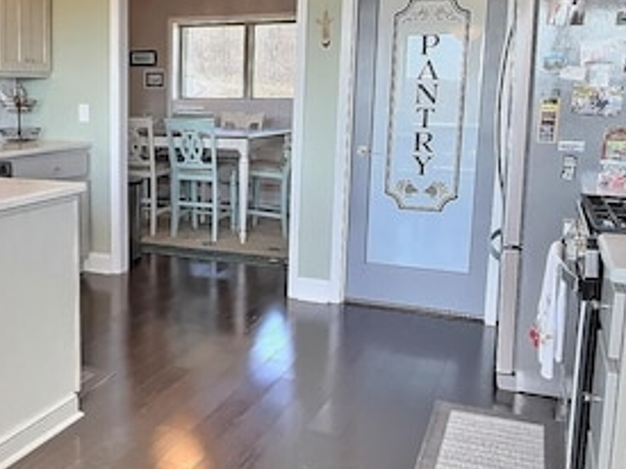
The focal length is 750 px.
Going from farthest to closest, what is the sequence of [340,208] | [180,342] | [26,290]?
[340,208] > [180,342] > [26,290]

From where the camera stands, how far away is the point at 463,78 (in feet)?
14.4

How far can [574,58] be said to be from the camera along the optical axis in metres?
3.24

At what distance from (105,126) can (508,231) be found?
9.26ft

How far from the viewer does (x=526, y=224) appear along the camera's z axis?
339cm

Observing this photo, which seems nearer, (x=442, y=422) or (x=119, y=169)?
(x=442, y=422)

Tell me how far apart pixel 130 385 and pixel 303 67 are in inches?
88.4

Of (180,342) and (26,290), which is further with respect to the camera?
(180,342)

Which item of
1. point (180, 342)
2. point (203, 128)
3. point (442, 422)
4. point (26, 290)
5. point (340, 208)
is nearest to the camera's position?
point (26, 290)

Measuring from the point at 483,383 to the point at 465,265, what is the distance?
43.2 inches

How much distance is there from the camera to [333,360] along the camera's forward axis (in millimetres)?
3696

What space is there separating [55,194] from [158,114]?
20.4ft

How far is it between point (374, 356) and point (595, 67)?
1586mm

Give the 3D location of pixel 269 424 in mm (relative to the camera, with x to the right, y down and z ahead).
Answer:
(-179, 728, 2947)

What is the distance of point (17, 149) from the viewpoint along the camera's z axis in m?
4.42

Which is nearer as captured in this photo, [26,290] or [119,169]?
[26,290]

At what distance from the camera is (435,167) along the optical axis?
4494 mm

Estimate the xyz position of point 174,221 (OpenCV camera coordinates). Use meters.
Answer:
(-1.20, -0.11, 6.38)

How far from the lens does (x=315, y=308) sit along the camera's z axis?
4.56m

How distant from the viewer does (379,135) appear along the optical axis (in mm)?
4552

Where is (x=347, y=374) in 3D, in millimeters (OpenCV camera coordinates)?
(132, 629, 3535)

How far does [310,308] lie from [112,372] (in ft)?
4.97

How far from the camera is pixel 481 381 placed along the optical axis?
359 centimetres
